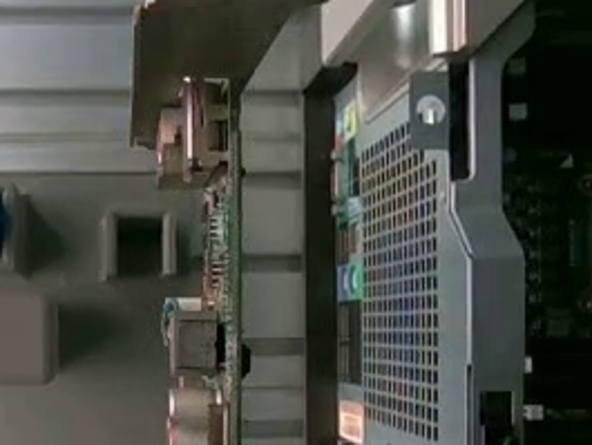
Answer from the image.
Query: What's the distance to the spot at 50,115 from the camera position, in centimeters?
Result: 41.9 centimeters
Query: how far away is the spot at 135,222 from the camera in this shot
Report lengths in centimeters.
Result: 38.3 centimeters
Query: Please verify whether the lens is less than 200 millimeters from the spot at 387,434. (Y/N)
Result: N
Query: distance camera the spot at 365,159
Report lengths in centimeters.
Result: 38.1 centimeters
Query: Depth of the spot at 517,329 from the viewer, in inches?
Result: 10.7 inches
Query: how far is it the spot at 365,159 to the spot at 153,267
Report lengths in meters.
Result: 0.107 meters
